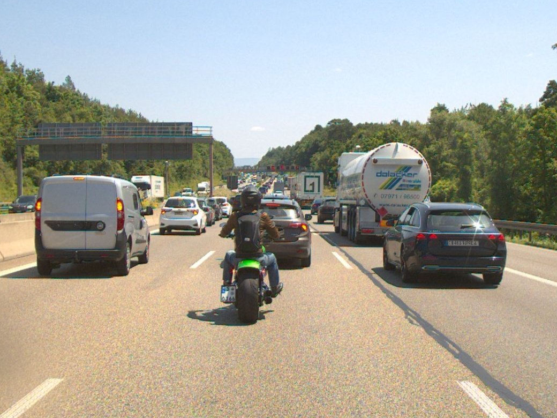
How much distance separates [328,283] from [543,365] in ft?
26.7

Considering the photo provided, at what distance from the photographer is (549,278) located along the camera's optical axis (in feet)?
56.8

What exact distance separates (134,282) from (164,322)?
510 cm

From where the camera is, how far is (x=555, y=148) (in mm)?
66679

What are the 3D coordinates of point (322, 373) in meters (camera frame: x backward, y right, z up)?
(-7.61, 0.39, -1.38)

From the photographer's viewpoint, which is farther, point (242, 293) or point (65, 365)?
point (242, 293)

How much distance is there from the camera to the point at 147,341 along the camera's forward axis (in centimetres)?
937

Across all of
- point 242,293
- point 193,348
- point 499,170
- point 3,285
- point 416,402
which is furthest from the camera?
point 499,170

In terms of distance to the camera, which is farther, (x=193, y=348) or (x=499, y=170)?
(x=499, y=170)

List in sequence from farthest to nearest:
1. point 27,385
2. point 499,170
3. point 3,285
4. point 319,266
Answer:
point 499,170, point 319,266, point 3,285, point 27,385

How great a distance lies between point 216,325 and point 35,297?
4224 mm

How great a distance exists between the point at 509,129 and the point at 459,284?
186 feet

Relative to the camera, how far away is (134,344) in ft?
30.5

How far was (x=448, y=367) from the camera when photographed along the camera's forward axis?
8036 millimetres

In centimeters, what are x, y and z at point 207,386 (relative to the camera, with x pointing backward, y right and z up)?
(-717, -58, -139)

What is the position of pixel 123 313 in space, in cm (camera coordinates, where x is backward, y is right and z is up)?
(-1153, -205, -132)

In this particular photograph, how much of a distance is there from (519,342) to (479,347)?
0.64 metres

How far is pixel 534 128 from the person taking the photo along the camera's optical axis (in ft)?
217

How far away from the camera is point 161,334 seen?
983cm

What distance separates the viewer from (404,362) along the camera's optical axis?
8.21m

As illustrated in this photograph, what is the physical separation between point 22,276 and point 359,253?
10846mm

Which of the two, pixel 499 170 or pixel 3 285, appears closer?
pixel 3 285

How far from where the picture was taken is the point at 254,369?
7.91 m
